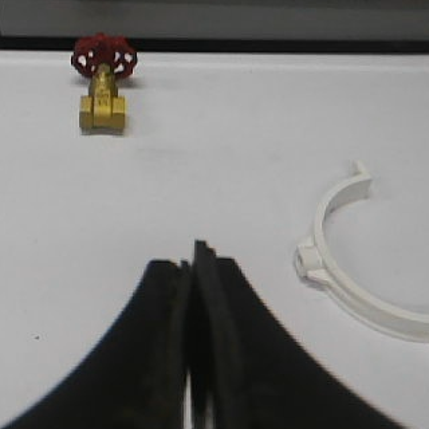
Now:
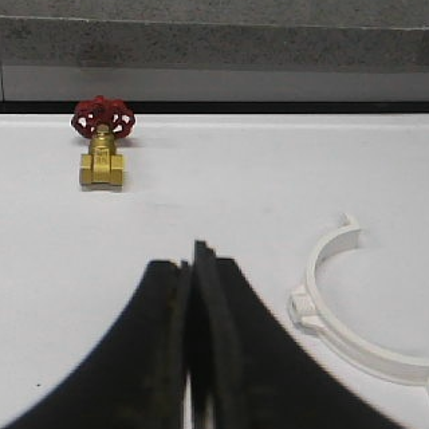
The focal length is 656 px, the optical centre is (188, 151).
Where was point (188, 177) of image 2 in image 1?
[193, 120]
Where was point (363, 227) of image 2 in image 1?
[374, 176]
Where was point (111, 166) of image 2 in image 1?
[113, 110]
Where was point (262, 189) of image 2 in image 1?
[269, 134]
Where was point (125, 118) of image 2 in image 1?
[127, 57]
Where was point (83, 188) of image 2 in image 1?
[84, 132]
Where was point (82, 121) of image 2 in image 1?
[82, 60]
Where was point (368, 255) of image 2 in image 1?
[378, 205]
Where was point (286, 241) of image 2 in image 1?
[293, 190]
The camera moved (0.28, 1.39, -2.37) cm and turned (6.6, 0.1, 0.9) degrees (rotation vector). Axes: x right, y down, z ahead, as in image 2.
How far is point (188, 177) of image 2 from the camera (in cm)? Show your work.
Same point in image 1: (193, 120)
Lens distortion: small
Without the rotation = (193, 120) rotated by (-6.6, -0.1, -0.9) degrees = (192, 196)
Parallax in y = 196 − 177 = 19 px
Pixels from centre = 196 − 151 = 45 px
Depth = (focal length × move down − pixels from centre × move ahead) / parallax = (656 × 1.39 − 45 × (-2.37)) / 19 = (911.84 − (-106.65)) / 19 = 1018.49 / 19 = 53.6 cm
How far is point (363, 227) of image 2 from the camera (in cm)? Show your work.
Same point in image 1: (374, 176)
Lens distortion: small
Without the rotation = (374, 176) rotated by (-6.6, -0.1, -0.9) degrees = (376, 249)
Parallax in y = 249 − 227 = 22 px
Pixels from centre = 249 − 151 = 98 px
Depth = (focal length × move down − pixels from centre × move ahead) / parallax = (656 × 1.39 − 98 × (-2.37)) / 22 = (911.84 − (-232.26)) / 22 = 1144.1 / 22 = 52.0 cm
